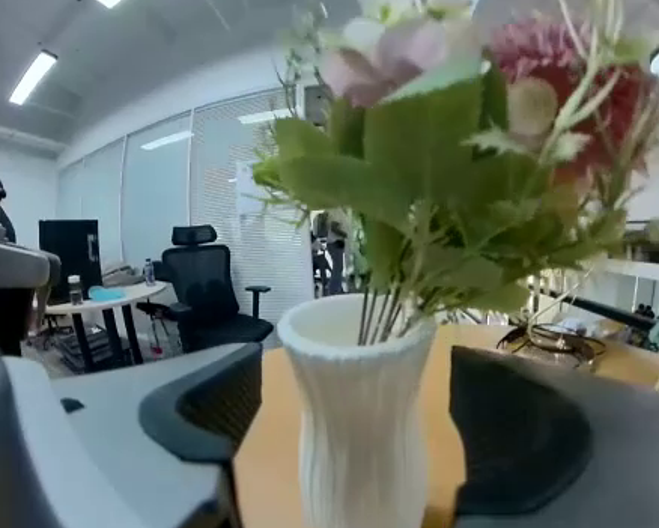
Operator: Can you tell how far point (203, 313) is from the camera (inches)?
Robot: It's 59.0 inches away.
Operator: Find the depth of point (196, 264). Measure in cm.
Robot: It's 149.2 centimeters away.
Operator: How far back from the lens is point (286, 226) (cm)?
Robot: 163.6 centimeters from the camera.
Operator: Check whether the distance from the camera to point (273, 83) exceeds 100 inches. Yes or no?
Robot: no
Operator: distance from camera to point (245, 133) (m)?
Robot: I'd say 1.589 meters.
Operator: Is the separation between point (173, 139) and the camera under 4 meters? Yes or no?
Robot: yes
